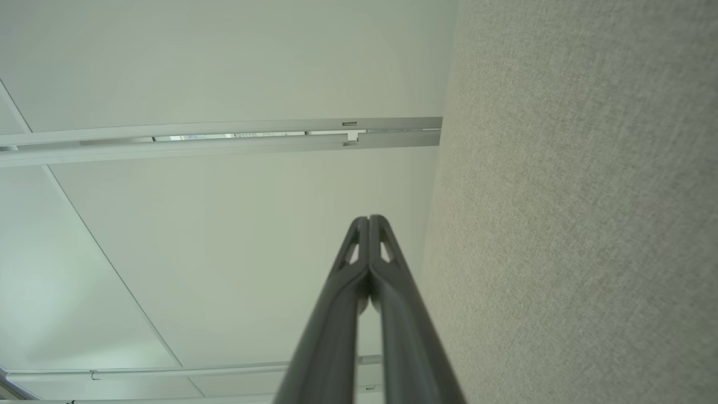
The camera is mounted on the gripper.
Prompt: Could you check if the spot at pixel x=618, y=122 is closer to the camera than 60 millimetres?
Response: no

Prompt: Quick one: depth of the spot at pixel x=680, y=166? Measure in mm. Just the number.
Response: 112

Prompt: Which one is less deep in the scene, the spot at pixel x=198, y=374 or the spot at pixel x=39, y=68?
Response: spot at pixel x=39, y=68

Prompt: From where the camera sits, does the spot at pixel x=256, y=154 lie nearer than the spot at pixel x=653, y=141?
Response: no

Prompt: Quick one: depth of the spot at pixel x=160, y=359? Measure in mm. Just the number.
Response: 1185

Prompt: Next, the distance between the spot at pixel x=39, y=68 and the spot at pixel x=160, y=359. Measure in mm. Just the number.
Response: 1096

Prompt: In the actual world, the spot at pixel x=618, y=122 is how far from the spot at pixel x=256, y=154? Measure in mm. Just the number.
Response: 698

Prompt: How far is the spot at pixel x=653, y=141 located from the spot at pixel x=198, y=374? Measure in mm. Just the number.
Response: 1593

